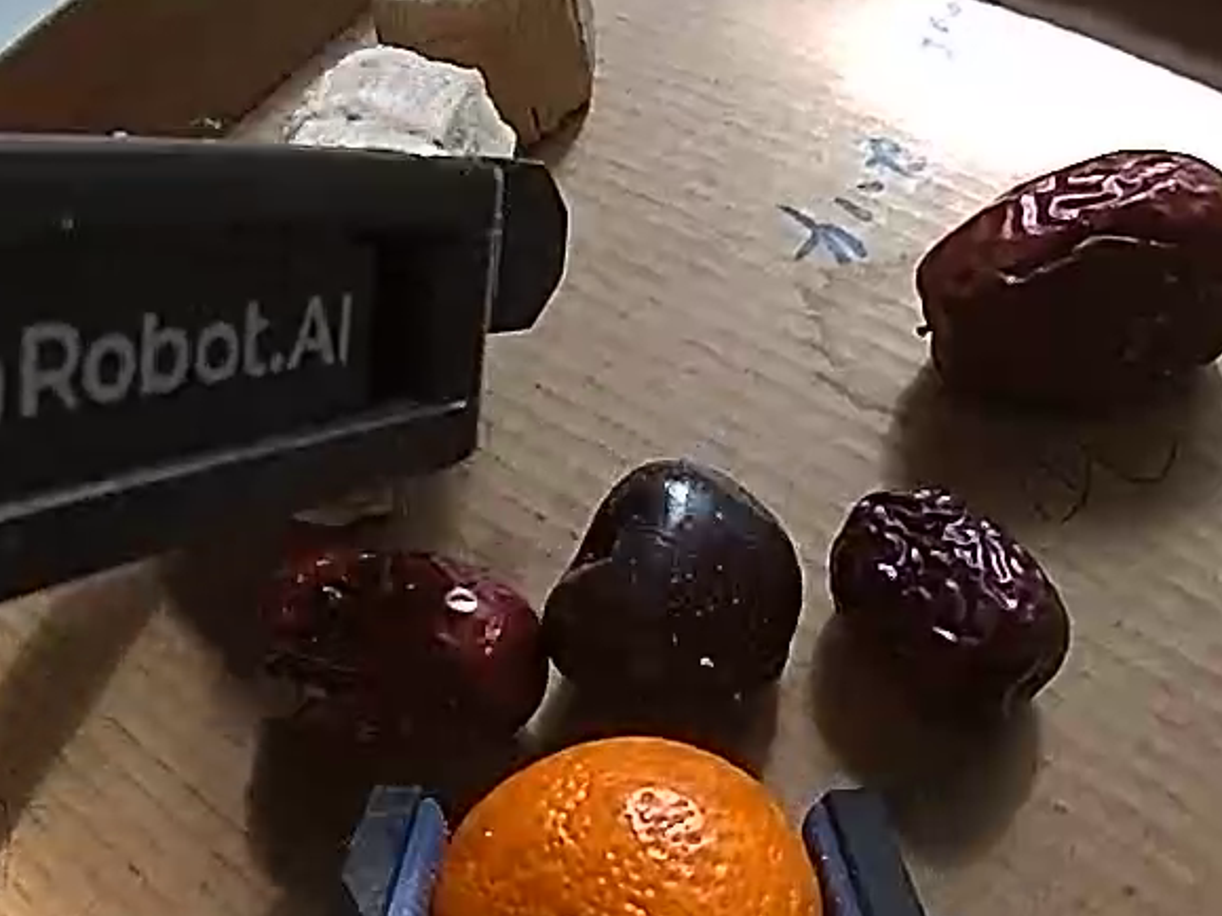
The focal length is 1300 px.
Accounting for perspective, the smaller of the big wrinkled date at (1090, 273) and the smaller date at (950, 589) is the smaller date.
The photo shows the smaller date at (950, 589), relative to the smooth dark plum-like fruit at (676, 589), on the right.
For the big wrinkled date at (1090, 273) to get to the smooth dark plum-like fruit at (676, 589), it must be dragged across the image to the left.
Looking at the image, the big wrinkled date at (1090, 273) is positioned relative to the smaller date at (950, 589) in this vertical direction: up.
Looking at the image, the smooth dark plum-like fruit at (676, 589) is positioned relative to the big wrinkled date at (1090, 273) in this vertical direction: down.
